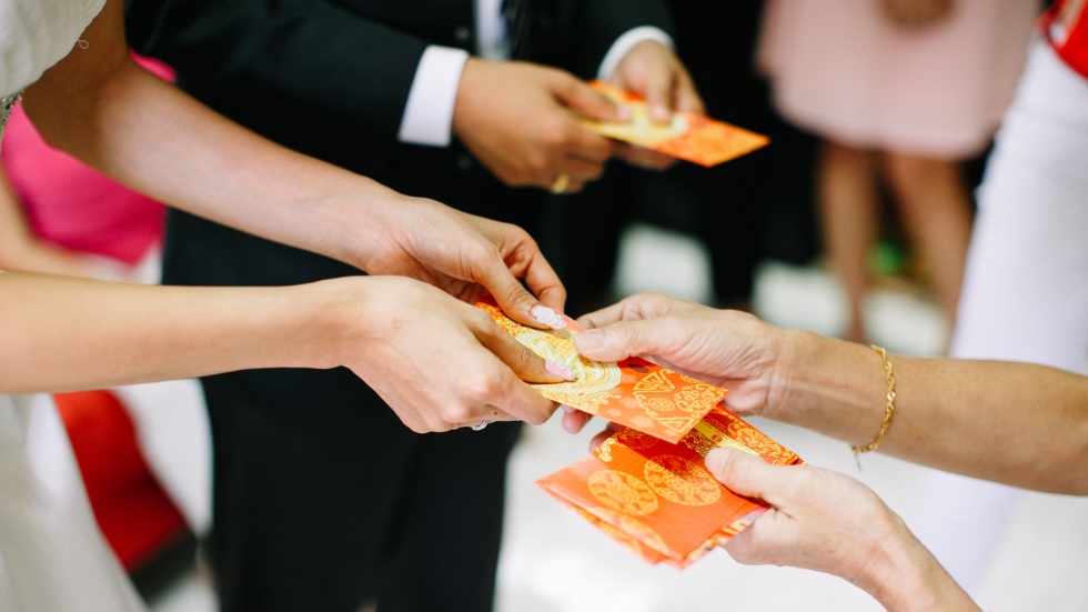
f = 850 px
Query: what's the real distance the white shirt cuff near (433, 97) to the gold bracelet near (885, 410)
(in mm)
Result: 356
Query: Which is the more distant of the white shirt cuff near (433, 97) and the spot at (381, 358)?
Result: white shirt cuff near (433, 97)
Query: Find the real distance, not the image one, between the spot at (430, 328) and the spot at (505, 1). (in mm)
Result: 283
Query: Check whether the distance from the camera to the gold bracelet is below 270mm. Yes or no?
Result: no
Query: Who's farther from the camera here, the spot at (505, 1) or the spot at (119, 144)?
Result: spot at (505, 1)
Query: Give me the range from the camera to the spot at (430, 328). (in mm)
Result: 432
